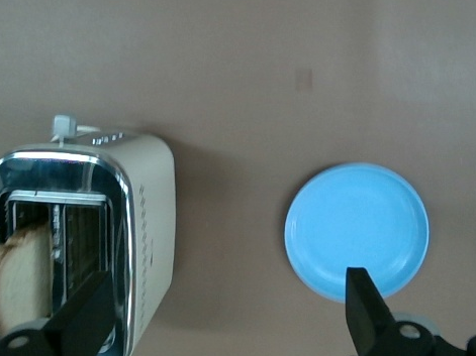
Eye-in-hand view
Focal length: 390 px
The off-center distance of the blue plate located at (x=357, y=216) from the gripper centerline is 15.0 cm to the right.
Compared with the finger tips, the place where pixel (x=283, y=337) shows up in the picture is lower.
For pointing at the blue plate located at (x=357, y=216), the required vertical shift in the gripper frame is down.
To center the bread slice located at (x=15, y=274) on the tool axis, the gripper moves 22.4 cm to the left and 9.5 cm down.
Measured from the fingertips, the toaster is 26.2 cm away.
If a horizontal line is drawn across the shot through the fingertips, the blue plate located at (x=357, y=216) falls above it.
